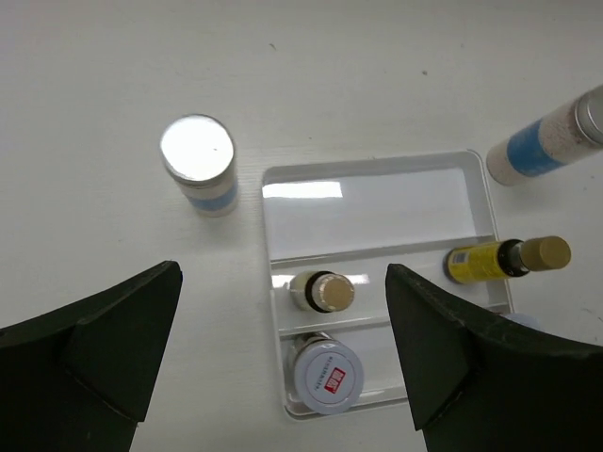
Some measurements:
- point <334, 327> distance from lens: 42 cm
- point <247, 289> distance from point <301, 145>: 19 cm
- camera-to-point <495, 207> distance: 48 cm
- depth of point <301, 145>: 46 cm
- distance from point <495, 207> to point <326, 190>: 22 cm
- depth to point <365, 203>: 45 cm
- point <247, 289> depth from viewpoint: 42 cm
